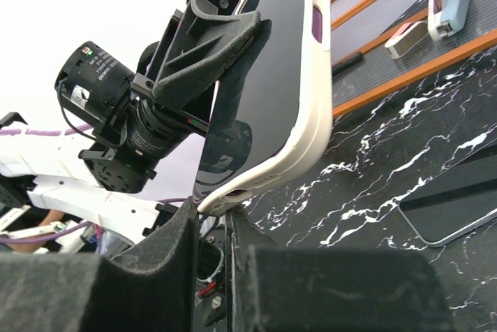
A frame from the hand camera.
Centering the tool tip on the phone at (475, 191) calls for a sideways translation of 25.1 centimeters right.
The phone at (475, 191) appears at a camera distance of 29.4 centimeters.
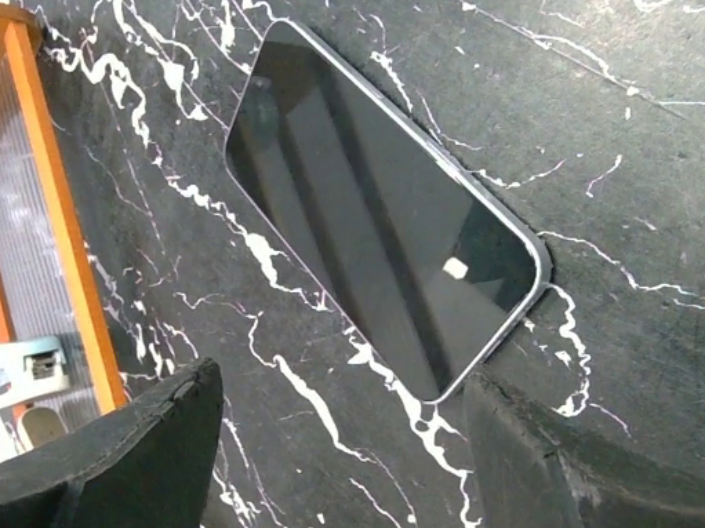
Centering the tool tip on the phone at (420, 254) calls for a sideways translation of 2.6 centimeters right.
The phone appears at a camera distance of 20.4 centimeters.
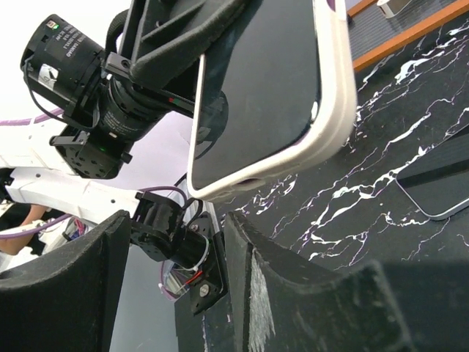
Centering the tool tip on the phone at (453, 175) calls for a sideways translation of 25.3 centimeters right.
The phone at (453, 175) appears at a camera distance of 29.3 centimeters.
